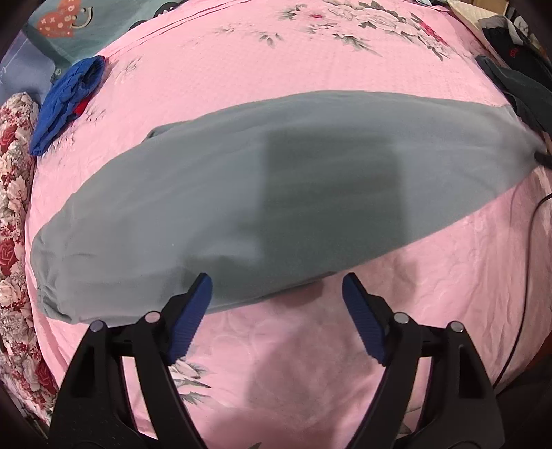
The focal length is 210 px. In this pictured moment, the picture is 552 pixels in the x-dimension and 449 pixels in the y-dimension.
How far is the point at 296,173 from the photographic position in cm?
14.5

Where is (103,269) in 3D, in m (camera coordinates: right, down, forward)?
(-0.164, 0.047, 0.149)

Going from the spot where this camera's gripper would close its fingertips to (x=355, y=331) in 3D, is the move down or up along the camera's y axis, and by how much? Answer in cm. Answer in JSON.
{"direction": "down", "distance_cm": 3.9}

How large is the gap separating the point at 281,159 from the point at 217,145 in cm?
5.3

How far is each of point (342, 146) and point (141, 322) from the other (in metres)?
0.161

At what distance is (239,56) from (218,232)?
0.680ft

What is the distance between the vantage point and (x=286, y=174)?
5.74 inches

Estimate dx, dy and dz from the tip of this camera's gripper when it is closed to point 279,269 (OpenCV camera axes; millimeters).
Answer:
(3, -3, 5)

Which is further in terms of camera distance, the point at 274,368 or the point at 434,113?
the point at 434,113

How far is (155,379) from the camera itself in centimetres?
4.1

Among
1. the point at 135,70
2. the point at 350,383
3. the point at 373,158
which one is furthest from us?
the point at 135,70

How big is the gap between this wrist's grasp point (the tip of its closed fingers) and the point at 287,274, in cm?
0.9

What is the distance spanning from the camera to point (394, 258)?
5.04 inches

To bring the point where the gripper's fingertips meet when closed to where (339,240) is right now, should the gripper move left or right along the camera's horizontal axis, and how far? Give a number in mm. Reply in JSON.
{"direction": "right", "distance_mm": 42}

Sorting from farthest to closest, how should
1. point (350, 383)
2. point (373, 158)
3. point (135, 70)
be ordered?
point (135, 70) > point (373, 158) > point (350, 383)

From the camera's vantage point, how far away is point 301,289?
0.431 ft

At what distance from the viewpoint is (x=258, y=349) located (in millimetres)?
125

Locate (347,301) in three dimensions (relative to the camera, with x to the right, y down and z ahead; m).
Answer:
(0.039, 0.044, 0.104)

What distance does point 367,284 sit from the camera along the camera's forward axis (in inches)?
4.99

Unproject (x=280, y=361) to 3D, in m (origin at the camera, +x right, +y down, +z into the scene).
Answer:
(0.003, 0.096, 0.121)

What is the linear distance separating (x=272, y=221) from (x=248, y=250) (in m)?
0.025

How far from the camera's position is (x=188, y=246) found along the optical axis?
145mm

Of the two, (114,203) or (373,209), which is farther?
(114,203)

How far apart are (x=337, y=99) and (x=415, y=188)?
0.316 ft

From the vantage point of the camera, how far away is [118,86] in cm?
21.8

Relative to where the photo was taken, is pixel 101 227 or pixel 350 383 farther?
pixel 101 227
